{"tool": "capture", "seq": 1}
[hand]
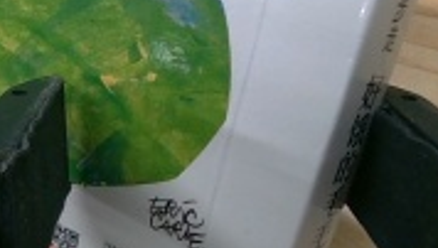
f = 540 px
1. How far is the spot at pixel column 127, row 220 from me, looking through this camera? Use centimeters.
9.1 cm.
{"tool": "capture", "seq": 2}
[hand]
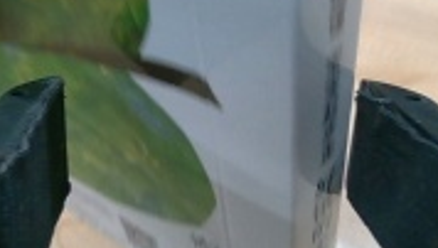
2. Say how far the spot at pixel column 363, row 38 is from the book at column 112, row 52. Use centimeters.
16.9 cm.
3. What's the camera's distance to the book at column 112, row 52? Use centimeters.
9.0 cm.
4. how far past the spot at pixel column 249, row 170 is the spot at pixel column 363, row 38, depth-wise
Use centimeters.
15.0 cm.
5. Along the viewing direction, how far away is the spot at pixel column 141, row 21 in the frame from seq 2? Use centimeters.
8.0 cm.
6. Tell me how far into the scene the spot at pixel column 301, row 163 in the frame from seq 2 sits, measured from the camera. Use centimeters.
8.1 cm.
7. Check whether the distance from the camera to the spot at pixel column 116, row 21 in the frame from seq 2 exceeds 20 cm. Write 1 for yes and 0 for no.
0
